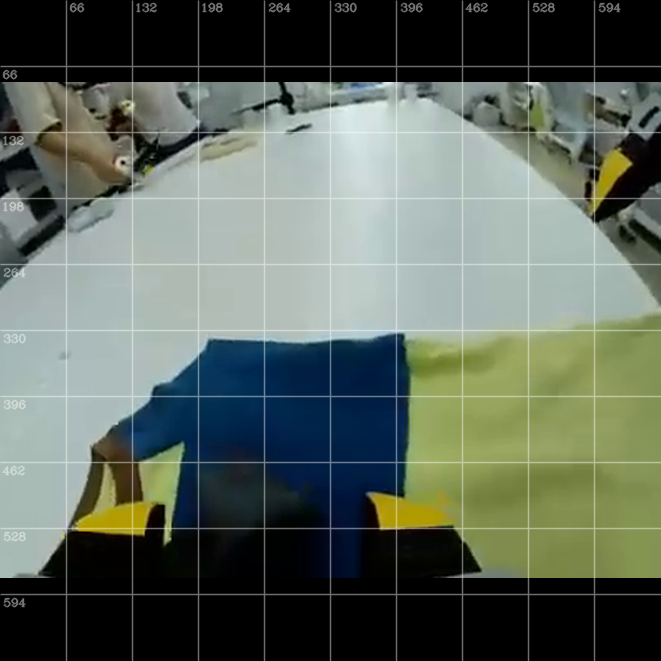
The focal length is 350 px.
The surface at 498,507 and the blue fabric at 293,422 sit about 12.3 cm from each other.
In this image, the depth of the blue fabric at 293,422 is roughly 19.7 cm.
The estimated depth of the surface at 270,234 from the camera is 41.2 cm.
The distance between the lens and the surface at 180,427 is 20.5 cm.
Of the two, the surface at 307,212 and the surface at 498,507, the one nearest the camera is the surface at 498,507.
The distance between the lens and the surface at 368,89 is 262.5 cm.
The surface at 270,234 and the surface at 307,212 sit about 6.5 cm from each other.
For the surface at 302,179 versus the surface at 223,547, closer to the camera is the surface at 223,547.
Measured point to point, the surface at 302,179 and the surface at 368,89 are 281.9 cm apart.
